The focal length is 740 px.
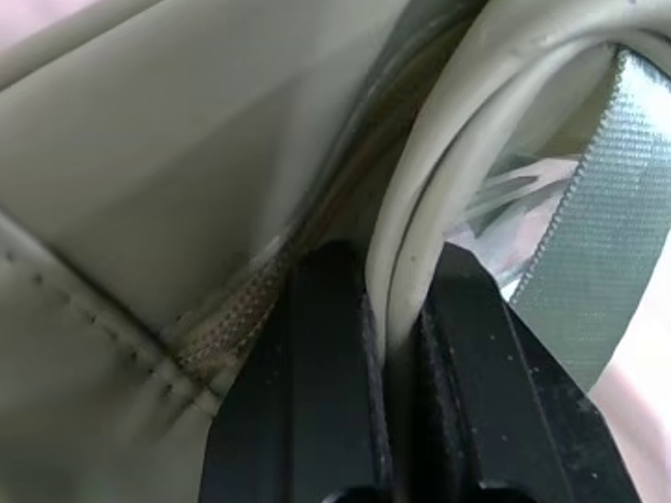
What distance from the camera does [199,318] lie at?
0.09 meters

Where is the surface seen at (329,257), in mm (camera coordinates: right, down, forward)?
(-1, 1, 80)

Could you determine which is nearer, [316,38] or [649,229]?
[316,38]

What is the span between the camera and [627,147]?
97 mm

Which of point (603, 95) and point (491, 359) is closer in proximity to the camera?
point (491, 359)

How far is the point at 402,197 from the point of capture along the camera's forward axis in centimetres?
7.5

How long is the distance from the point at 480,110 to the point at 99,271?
45 mm

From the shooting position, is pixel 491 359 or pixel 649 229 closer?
pixel 491 359

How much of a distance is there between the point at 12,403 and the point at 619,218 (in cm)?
8.3

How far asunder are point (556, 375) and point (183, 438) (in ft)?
0.15

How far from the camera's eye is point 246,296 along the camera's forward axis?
8.9 centimetres

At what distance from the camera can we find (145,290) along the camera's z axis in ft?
0.28

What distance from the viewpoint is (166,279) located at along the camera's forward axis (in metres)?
0.09

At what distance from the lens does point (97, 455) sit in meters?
0.09

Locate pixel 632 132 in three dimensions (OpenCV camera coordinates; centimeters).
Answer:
(3.9, -1.6, 9.7)

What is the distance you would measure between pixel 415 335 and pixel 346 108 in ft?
0.09

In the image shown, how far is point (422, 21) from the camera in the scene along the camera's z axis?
0.281 feet

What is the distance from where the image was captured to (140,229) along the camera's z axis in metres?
0.08

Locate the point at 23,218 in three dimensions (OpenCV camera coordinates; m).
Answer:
(-0.032, -0.003, 0.074)

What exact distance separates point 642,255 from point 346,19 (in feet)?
0.20

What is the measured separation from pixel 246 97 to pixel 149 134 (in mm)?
11
